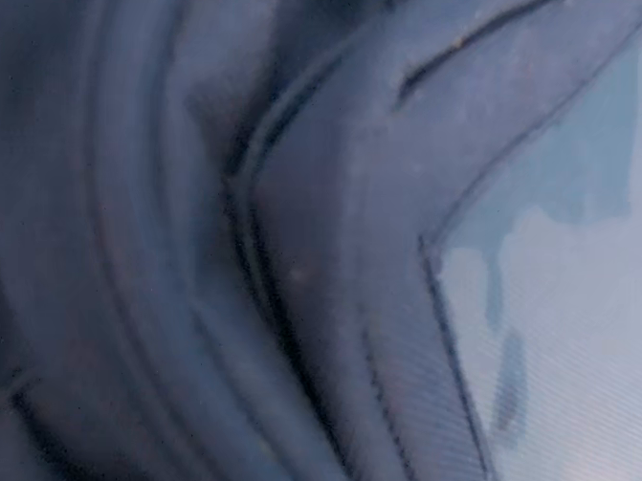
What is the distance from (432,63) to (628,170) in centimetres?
5.1

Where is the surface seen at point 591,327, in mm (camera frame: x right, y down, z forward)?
(49, 15, 109)

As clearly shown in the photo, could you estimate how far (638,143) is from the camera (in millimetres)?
114

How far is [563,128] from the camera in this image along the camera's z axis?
0.337 ft

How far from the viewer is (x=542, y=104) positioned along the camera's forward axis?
98 mm

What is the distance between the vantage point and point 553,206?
10.3 centimetres

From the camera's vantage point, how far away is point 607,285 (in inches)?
4.35

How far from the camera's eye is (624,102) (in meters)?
0.112

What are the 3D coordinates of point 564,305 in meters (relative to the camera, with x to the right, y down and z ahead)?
(0.042, 0.011, 0.105)

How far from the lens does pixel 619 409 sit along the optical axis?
0.112 m

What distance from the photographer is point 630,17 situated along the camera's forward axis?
4.38 inches

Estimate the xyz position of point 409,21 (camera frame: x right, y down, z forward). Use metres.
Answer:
(0.012, -0.026, 0.084)

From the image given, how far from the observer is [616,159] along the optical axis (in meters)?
0.111
